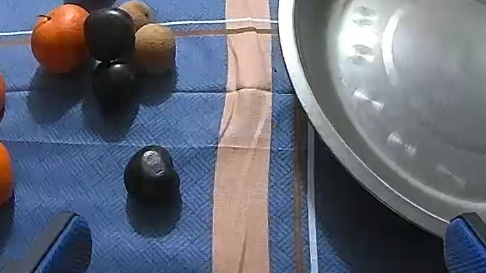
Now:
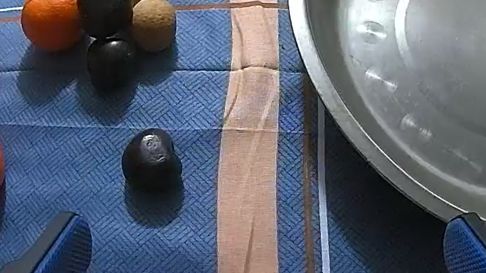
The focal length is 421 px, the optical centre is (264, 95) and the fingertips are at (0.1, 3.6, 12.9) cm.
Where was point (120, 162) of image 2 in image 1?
[122, 176]
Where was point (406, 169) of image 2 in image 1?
[391, 183]
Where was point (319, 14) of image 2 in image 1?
[308, 39]
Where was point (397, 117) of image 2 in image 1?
[384, 135]
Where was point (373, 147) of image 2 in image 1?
[358, 163]
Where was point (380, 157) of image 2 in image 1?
[365, 172]
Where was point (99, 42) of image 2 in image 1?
[104, 65]
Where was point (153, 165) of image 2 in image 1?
[153, 178]
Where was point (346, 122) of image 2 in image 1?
[331, 139]
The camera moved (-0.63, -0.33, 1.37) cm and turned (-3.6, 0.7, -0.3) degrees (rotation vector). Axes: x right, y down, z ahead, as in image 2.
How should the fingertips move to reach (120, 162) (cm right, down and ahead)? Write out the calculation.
Same point in image 1: (122, 176)
Lens distortion: too large to triangulate
Depth ≈ 18.7 cm
Right of the camera ≈ -6.7 cm
Down from the camera ≈ 3.1 cm
From the fingertips = (right, down, depth) - fingertips = (-6.7, 3.1, 18.7) - (0.1, 3.6, 12.9) = (-6.8, -0.5, 5.8) cm
Would closing now pinch that exact spot? no
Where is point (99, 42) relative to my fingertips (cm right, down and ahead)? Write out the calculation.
Same point in image 1: (104, 65)
Lens distortion: too large to triangulate
Depth ≈ 19.2 cm
Right of the camera ≈ -8.0 cm
Down from the camera ≈ -2.6 cm
From the fingertips = (right, down, depth) - fingertips = (-8.0, -2.6, 19.2) - (0.1, 3.6, 12.9) = (-8.1, -6.2, 6.3) cm
Would closing now pinch that exact spot? no
